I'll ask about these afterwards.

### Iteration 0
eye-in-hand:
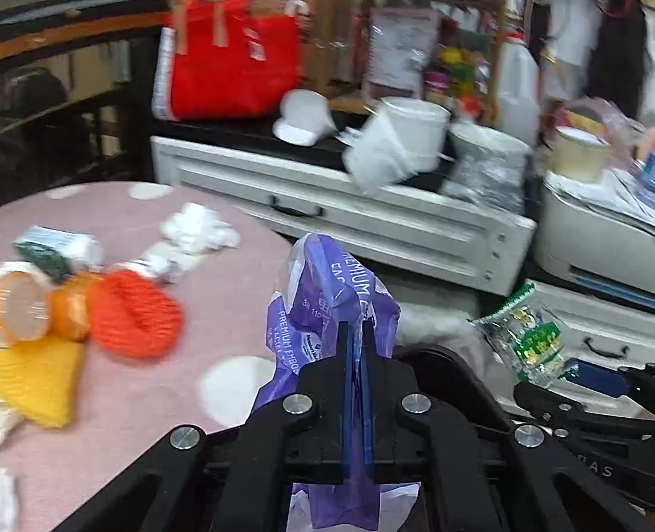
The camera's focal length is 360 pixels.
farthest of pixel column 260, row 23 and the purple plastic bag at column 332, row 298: Pixel column 260, row 23.

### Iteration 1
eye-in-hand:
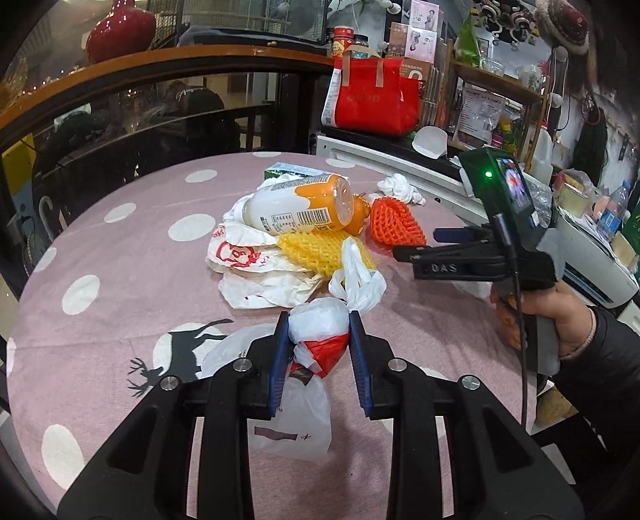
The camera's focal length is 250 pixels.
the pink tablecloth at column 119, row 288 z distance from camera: 21 centimeters.
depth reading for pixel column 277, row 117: 118 centimeters.

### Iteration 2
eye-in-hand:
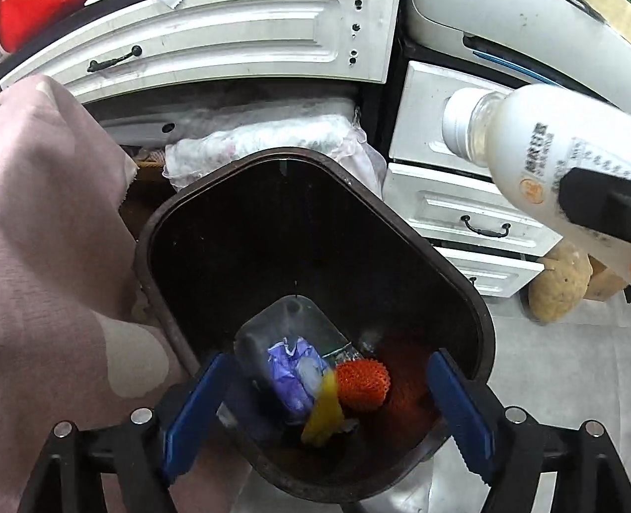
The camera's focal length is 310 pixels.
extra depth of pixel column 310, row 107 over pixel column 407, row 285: 16 centimeters.
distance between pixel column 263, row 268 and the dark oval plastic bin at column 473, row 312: 30 centimeters.

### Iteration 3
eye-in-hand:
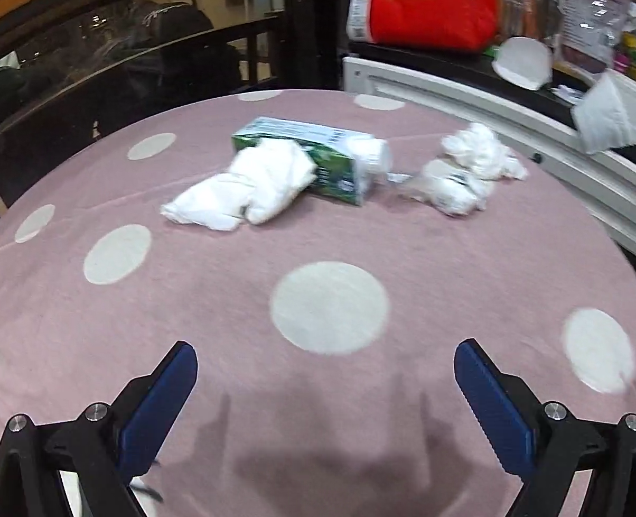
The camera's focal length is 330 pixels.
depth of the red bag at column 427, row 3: 44 centimeters.
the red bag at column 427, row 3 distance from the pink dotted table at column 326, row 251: 54 centimeters.
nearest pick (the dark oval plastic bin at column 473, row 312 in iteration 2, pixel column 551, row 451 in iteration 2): Pixel column 551, row 451 in iteration 2.
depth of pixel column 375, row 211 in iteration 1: 30 centimeters.
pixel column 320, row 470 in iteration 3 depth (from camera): 13 centimeters.
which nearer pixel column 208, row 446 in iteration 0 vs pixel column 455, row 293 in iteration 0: Pixel column 208, row 446 in iteration 0.
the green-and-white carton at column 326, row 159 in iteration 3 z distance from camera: 23 centimeters.
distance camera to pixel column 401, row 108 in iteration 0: 49 centimeters.
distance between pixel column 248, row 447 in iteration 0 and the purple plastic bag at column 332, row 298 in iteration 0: 7 centimeters.
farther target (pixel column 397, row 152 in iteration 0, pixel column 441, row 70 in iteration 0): Pixel column 441, row 70 in iteration 0.
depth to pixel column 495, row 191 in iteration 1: 14 centimeters.
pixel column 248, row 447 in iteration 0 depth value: 7 centimeters.
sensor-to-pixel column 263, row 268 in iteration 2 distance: 44 centimeters.
